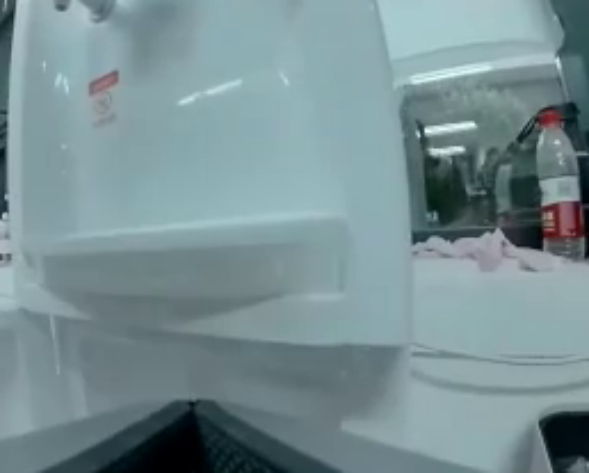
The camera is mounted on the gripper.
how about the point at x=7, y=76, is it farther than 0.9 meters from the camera yes
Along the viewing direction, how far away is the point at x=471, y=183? around 0.791 meters
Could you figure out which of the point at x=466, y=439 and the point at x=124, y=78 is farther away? the point at x=466, y=439
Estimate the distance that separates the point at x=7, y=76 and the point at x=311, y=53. around 2.127 meters
